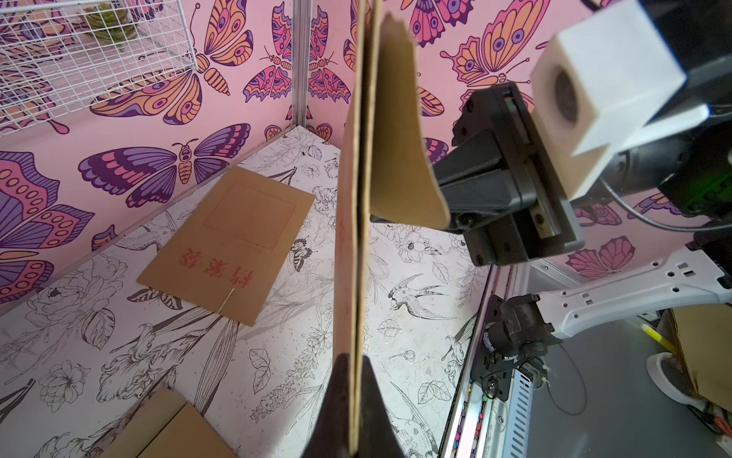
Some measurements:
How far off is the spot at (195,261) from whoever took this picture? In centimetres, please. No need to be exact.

53 centimetres.

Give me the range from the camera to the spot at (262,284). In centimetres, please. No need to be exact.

53 centimetres.

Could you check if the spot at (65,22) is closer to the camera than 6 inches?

No.

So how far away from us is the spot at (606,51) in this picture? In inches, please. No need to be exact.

3 inches.

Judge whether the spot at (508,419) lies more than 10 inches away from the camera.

Yes.

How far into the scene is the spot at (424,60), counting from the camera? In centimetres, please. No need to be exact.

59 centimetres.

